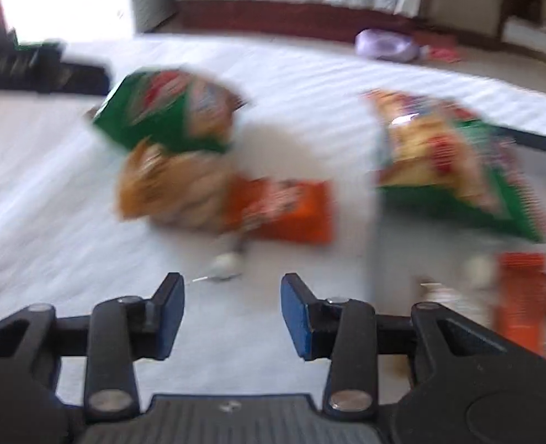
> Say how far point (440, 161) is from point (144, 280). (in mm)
That's roughly 188 millimeters.
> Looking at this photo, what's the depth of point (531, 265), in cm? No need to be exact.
It's about 21 centimeters away.
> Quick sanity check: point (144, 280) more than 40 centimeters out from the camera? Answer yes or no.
No
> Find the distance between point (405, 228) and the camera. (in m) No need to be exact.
0.26 meters.
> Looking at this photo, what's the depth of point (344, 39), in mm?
That's 1813 millimeters.
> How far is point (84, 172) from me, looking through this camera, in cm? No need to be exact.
Somewhere near 31 centimeters.
